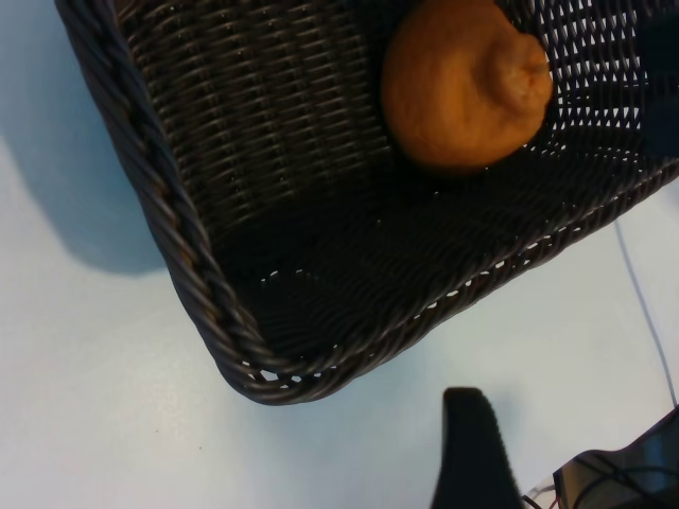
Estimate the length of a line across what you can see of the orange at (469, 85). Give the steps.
Actual size: about 9.4 cm
Opposite edges: (381, 85), (552, 85)
Size in pixels = 552 - 381 = 171 px
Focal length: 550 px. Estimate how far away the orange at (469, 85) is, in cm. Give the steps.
Depth = focal length * actual size / size in pixels = 550 * 9.4 / 171 = 30.2 cm
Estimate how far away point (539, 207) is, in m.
0.298
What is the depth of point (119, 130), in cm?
18.3
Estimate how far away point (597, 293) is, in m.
0.458
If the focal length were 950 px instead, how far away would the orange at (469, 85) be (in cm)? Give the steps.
Depth = focal length * actual size / size in pixels = 950 * 9.4 / 171 = 52.2 cm
